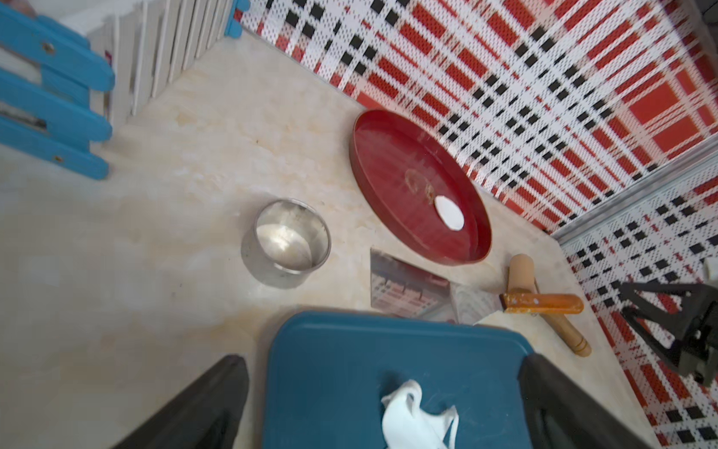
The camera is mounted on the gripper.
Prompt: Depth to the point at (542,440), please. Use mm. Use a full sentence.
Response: The point at (542,440) lies at roughly 82 millimeters from the camera.

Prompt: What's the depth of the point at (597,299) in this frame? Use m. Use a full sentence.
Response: Seen from the camera, the point at (597,299) lies at a depth of 0.704 meters.

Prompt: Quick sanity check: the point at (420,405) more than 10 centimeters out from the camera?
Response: yes

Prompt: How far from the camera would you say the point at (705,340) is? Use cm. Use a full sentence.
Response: Looking through the camera, the point at (705,340) is about 28.9 centimeters away.

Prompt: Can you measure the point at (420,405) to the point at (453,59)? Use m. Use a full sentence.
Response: Going straight from the point at (420,405) to the point at (453,59) covers 0.530 meters.

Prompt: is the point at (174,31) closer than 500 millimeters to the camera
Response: yes

